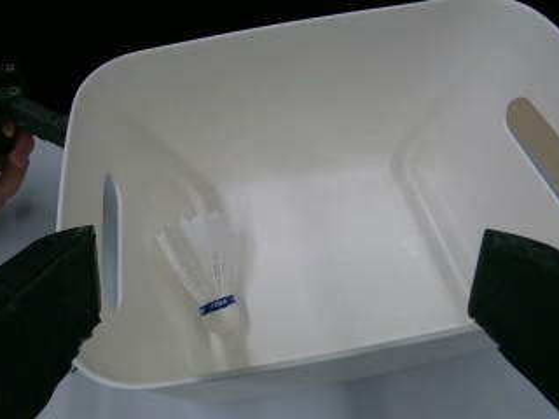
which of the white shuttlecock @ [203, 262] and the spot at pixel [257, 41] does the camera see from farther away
The white shuttlecock @ [203, 262] is farther.
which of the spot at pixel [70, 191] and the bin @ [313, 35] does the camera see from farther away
The bin @ [313, 35] is farther.
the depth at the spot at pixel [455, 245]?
31.2 centimetres from the camera.
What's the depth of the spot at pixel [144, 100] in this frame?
23.1 centimetres or so.
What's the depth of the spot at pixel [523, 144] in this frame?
Close to 26.4 centimetres.
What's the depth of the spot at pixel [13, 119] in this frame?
Approximately 22.1 centimetres.
